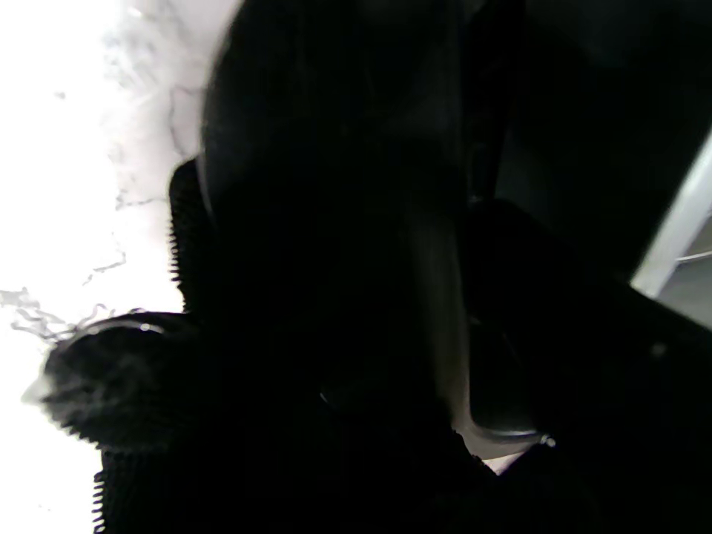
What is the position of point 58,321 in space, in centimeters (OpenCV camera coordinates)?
(-9.2, 1.7, 13.1)

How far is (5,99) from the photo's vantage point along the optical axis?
0.293 ft

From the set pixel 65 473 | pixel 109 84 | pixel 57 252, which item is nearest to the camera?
pixel 109 84

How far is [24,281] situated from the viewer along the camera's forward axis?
11.8 centimetres

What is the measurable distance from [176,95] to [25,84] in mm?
29

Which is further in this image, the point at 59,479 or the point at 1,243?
the point at 59,479

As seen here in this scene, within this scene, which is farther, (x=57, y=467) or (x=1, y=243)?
(x=57, y=467)

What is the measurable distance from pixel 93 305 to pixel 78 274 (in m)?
0.013

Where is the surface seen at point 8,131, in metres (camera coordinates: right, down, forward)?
(-0.077, -0.030, 0.093)

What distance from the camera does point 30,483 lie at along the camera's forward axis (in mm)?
183

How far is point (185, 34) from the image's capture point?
90 mm

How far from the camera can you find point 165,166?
0.355ft

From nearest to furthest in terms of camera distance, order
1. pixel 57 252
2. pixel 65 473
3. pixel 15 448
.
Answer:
pixel 57 252 < pixel 15 448 < pixel 65 473

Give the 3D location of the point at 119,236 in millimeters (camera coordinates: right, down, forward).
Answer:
(-66, -8, 118)

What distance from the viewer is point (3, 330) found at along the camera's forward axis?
127 millimetres

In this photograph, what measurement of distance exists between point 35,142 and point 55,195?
1.4 cm

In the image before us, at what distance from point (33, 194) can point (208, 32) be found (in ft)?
0.194

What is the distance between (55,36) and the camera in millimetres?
85

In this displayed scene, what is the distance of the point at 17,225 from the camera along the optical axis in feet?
0.353

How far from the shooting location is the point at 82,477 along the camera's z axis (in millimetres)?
192

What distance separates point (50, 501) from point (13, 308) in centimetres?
13.3

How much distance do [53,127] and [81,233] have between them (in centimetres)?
3.0

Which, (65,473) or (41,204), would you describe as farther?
(65,473)
